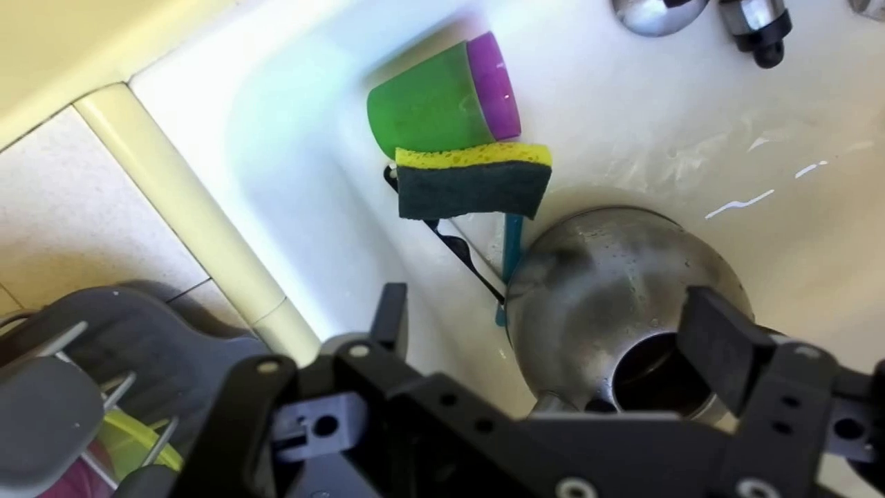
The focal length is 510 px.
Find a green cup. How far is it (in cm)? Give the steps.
Position in the image: (425, 109)
Edge pixels: (414, 66), (438, 151)
Apparent size = √((438 - 414)² + (151 - 66)²) = 88 px
True size ≈ 6.2 cm
Depth = focal length × true size / apparent size = 510 × 6.2 / 88 = 35.9 cm
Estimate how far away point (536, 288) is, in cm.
41.1
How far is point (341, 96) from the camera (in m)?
0.397
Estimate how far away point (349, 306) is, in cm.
34.8
